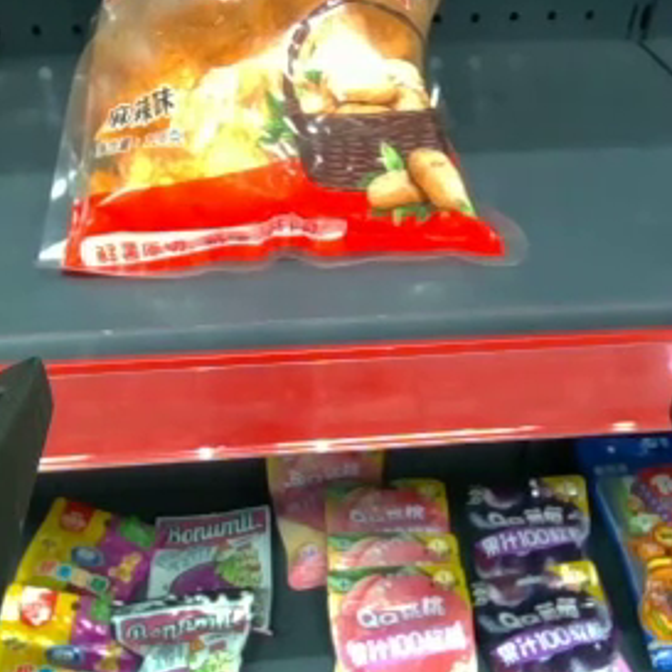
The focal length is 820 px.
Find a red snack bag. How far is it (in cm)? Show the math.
Location: (254, 144)
Endpoints: (70, 123), (439, 123)
Size in pixels = 439 - 70 = 369 px
Physical size ~ 15.0 cm
Depth = focal length * physical size / size in pixels = 820 * 15.0 / 369 = 33.3 cm
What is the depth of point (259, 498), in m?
0.775
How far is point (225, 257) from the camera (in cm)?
32.7
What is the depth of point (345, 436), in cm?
30.4
